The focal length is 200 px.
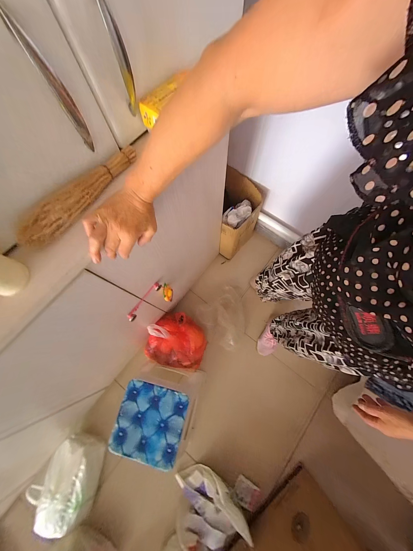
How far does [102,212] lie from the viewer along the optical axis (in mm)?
313

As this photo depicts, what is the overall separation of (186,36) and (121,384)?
1.29 metres

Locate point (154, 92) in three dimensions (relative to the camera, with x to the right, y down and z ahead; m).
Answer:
(-0.090, -0.315, 0.340)

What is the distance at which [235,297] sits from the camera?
1.07 metres

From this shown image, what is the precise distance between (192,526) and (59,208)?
1.28 metres

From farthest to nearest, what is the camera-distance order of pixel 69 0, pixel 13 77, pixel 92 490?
pixel 92 490 > pixel 13 77 > pixel 69 0

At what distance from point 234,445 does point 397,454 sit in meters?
0.68

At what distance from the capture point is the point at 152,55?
1.268 ft

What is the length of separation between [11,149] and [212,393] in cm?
120.5

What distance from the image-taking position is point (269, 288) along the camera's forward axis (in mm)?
681

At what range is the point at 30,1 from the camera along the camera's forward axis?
209 mm

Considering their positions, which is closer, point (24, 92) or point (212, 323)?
point (24, 92)

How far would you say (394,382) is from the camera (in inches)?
12.51

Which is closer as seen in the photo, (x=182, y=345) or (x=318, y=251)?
(x=318, y=251)

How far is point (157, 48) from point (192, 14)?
0.08 metres

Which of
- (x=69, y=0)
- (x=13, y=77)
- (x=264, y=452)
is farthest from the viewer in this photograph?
(x=264, y=452)

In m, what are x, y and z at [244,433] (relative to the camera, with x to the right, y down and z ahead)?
(0.202, 0.830, 1.037)

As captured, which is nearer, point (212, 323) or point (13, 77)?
point (13, 77)

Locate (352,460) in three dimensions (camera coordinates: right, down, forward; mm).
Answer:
(913, 1153, 1232)

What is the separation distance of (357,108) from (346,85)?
0.190 ft

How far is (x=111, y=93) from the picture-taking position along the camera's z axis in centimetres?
31.0

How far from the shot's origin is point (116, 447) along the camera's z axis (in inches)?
26.49

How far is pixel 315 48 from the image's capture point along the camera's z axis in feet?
0.43
